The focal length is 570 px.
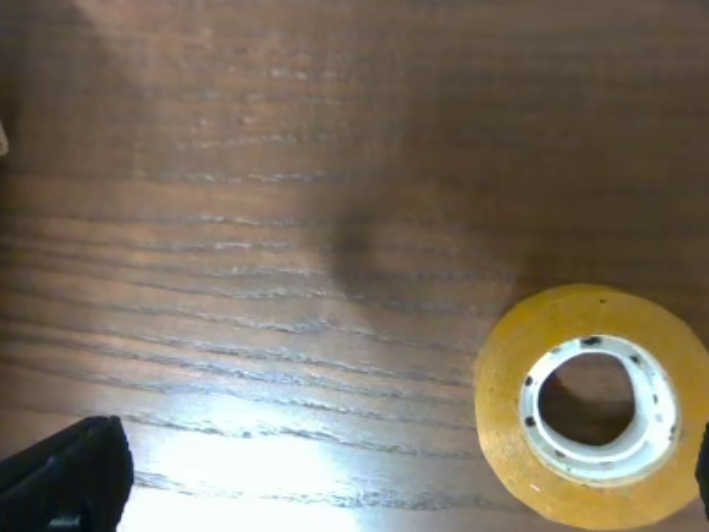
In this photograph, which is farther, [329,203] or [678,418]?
[329,203]

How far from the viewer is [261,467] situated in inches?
6.35

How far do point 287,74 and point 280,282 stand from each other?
5.6 cm

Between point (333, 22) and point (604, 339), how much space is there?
106 millimetres

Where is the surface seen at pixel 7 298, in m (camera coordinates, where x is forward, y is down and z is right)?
(0.172, 0.009, -0.099)

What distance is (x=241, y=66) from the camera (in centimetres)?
15.6

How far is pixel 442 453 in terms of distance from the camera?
0.152 meters

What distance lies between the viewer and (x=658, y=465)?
0.413 feet

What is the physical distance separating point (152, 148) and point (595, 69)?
120mm

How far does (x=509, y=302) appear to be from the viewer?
147mm

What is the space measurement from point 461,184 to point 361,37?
47mm

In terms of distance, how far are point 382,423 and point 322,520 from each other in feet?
0.105

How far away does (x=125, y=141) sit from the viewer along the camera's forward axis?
6.40 inches

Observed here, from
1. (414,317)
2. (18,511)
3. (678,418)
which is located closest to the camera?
(18,511)

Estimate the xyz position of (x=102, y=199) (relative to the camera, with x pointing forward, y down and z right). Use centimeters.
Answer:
(16.5, -1.9, -7.0)

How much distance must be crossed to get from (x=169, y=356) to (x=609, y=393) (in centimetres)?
11.9

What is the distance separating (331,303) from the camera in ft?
0.509

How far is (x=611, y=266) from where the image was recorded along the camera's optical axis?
0.465ft

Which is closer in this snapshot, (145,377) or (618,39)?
(618,39)

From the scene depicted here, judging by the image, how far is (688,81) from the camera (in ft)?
0.445

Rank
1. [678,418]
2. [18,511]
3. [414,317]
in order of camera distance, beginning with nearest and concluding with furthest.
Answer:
[18,511]
[678,418]
[414,317]

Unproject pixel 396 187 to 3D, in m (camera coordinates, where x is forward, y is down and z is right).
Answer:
(0.150, -0.021, 0.011)

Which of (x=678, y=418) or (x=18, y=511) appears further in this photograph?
(x=678, y=418)
